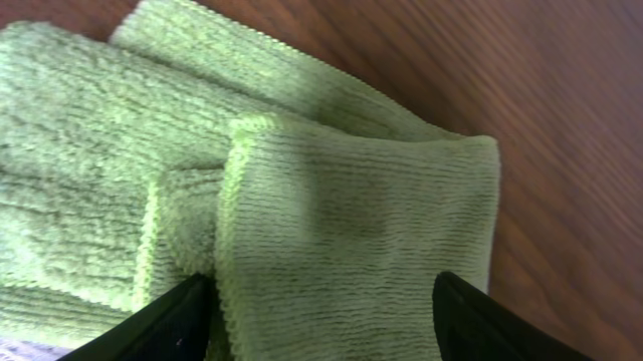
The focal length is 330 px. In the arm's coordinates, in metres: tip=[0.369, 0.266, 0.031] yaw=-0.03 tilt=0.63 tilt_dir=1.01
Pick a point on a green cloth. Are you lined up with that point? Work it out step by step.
Green cloth: pixel (206, 156)
Where the gripper would land if lowered straight down: (307, 291)
Offset right in the image ≈ -0.032 m
Offset up in the image ≈ 0.042 m
Image right, in the arm's axes = (cos(yaw), sin(yaw)) = (cos(-0.03), sin(-0.03)) = (1.000, -0.030)
Image up, in the arm's axes = (-sin(yaw), cos(yaw)) = (0.030, 1.000)
Move = offset right × image right + offset up × image up = -0.032 × (1.000, -0.030) + 0.042 × (0.030, 1.000) = (-0.031, 0.043) m
New position = tip + move = (0.369, 0.266) + (-0.031, 0.043) = (0.338, 0.309) m
Distance to move = √((-0.031)² + 0.043²) = 0.053 m
Lined up (within 0.02 m)? 0.053 ≥ 0.02, so no
